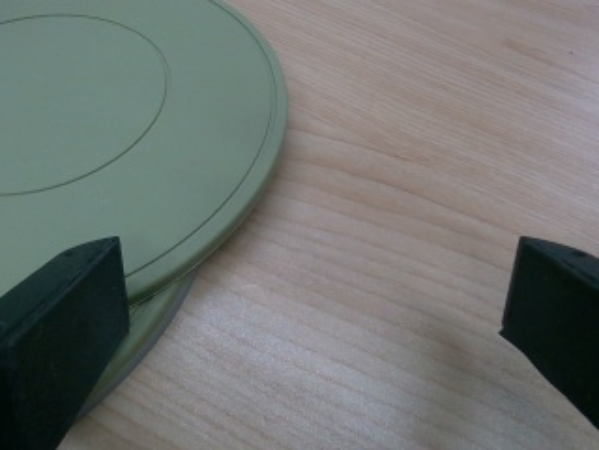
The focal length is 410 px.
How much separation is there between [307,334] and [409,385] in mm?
29

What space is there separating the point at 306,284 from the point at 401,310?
2.8 centimetres

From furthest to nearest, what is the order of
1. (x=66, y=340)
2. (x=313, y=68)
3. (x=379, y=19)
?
(x=379, y=19)
(x=313, y=68)
(x=66, y=340)

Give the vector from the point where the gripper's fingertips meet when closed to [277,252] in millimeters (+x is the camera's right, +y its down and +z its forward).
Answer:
(-10, 2, 10)

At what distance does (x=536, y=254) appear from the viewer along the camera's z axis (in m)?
0.08

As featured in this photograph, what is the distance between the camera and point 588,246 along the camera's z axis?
0.13 m

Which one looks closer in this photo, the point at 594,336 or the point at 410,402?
the point at 594,336

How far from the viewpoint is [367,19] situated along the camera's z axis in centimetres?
18.9

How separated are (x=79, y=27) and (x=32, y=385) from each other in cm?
13.5

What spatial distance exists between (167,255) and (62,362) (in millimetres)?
33

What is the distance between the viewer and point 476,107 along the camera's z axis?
0.537 feet

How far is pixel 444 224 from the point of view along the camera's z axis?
13.4cm

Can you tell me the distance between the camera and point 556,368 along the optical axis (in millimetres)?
76

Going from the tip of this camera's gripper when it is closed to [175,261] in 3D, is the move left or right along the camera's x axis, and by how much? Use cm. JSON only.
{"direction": "left", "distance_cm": 3.2}

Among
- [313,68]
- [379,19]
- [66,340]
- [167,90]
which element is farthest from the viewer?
[379,19]

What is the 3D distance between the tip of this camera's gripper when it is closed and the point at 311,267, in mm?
11

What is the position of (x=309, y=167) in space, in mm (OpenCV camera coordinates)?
(3, -20, 140)

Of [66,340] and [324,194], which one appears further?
[324,194]

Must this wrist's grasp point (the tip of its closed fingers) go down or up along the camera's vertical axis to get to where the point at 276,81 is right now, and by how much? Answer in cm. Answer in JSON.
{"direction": "up", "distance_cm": 5.4}

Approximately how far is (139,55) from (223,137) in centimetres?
5.3

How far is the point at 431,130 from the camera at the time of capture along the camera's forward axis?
15.5cm

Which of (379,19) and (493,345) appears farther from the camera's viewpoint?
(379,19)

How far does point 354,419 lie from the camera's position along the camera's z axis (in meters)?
0.10

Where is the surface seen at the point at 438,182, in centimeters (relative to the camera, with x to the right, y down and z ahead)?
(4.8, -1.4, 14.2)

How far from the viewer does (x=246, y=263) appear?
0.12 metres

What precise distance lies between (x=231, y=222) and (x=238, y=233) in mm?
27

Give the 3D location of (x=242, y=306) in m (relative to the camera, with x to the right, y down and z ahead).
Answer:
(-0.016, 0.023, 0.113)
